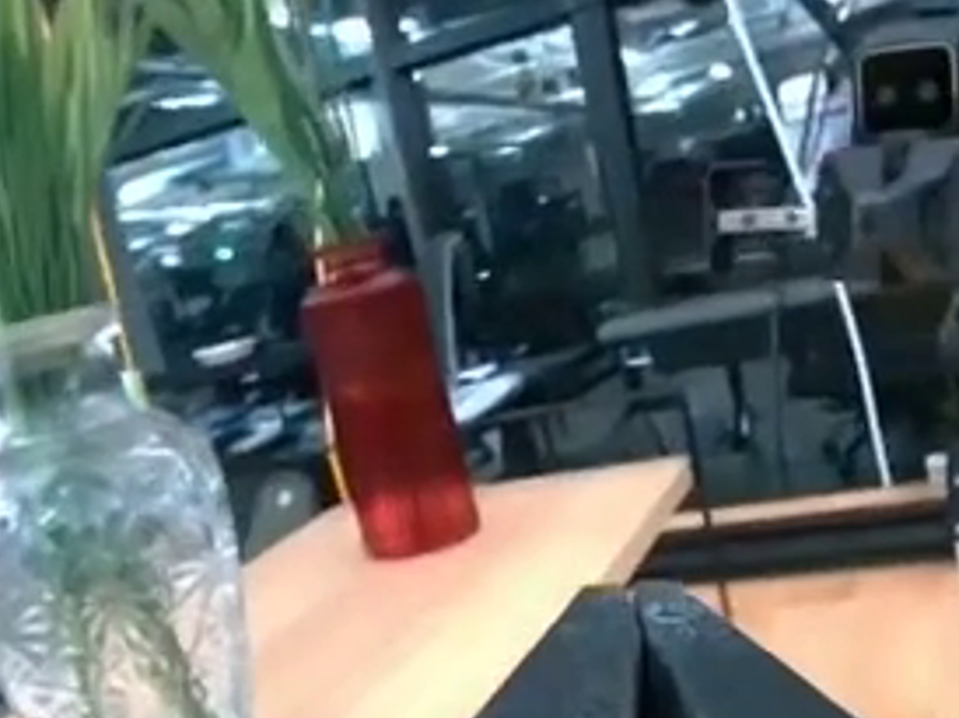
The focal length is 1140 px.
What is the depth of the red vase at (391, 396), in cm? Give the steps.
Real size ≈ 4.8 cm
Edges: (331, 413), (443, 383)
Size in the image = √((443 − 331)² + (413 − 383)²) = 116 px
Depth = focal length × real size / size in the image = 1140 × 4.8 / 116 = 47.2 cm
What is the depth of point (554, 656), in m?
0.090
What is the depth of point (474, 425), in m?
2.096
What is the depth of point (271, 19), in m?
0.432
